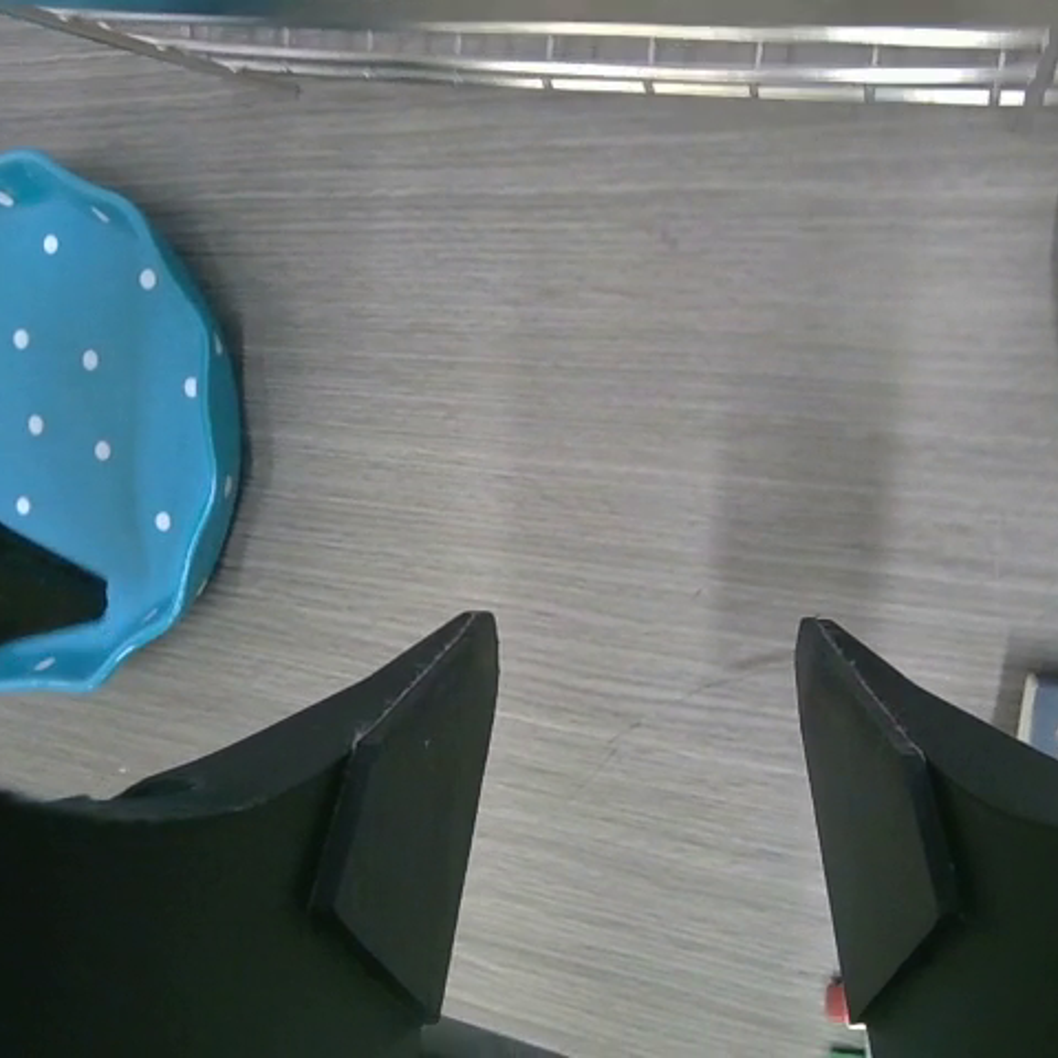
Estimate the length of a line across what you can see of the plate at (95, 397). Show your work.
True size: about 17.7 cm
Edges: (96, 188), (96, 686)
Size in pixels = 686 - 188 = 498 px
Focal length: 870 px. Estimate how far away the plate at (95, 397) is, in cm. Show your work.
Depth = focal length * true size / size in pixels = 870 * 17.7 / 498 = 30.9 cm
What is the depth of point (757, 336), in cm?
25.0
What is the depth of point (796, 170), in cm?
24.3
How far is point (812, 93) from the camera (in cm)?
24.0
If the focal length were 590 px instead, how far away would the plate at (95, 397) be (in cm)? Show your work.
Depth = focal length * true size / size in pixels = 590 * 17.7 / 498 = 21.0 cm
